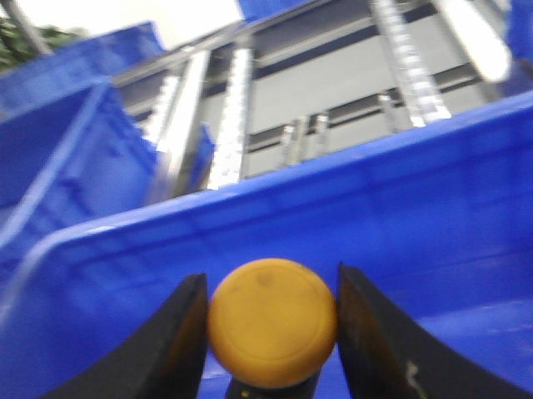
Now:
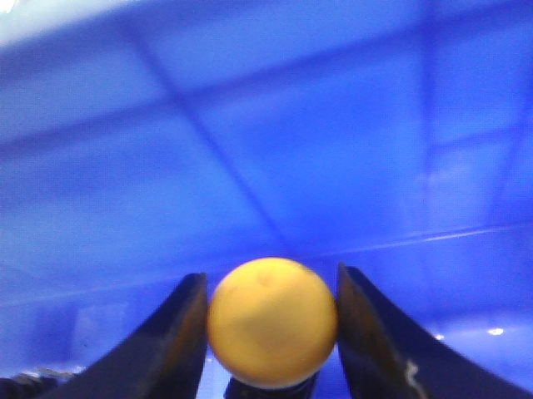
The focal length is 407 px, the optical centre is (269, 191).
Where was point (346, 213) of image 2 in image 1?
[435, 244]
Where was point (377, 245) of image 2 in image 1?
[452, 267]
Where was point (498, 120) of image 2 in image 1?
[502, 195]
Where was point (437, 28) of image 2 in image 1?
[469, 163]
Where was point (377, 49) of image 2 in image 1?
[448, 170]
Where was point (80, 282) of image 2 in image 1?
hidden
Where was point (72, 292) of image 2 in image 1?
hidden
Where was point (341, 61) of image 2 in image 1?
[434, 174]
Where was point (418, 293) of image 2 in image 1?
[478, 290]
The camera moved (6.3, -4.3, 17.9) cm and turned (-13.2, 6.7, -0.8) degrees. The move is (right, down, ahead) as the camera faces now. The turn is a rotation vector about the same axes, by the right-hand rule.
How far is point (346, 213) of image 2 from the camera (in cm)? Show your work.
In image 1: (435, 244)
Lens distortion: small
With the camera's turn undone = (435, 244) rotated by (13.2, -6.7, 0.8) degrees = (381, 151)
Shift in y = 151 - 213 = -62 px
Pixels from centre = 151 - 191 = -40 px
Depth = (focal length * move down - pixels from centre * move ahead) / shift = (407 * (-4.3) - (-40) * 17.9) / (-62) = (-1750.1 - (-716)) / (-62) = -1034.1 / (-62) = 16.7 cm
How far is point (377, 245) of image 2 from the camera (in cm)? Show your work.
In image 1: (452, 267)
Lens distortion: small
With the camera's turn undone = (452, 267) rotated by (13.2, -6.7, 0.8) degrees = (394, 173)
Shift in y = 173 - 245 = -72 px
Pixels from centre = 173 - 191 = -18 px
Depth = (focal length * move down - pixels from centre * move ahead) / shift = (407 * (-4.3) - (-18) * 17.9) / (-72) = (-1750.1 - (-322.2)) / (-72) = -1427.9 / (-72) = 19.8 cm
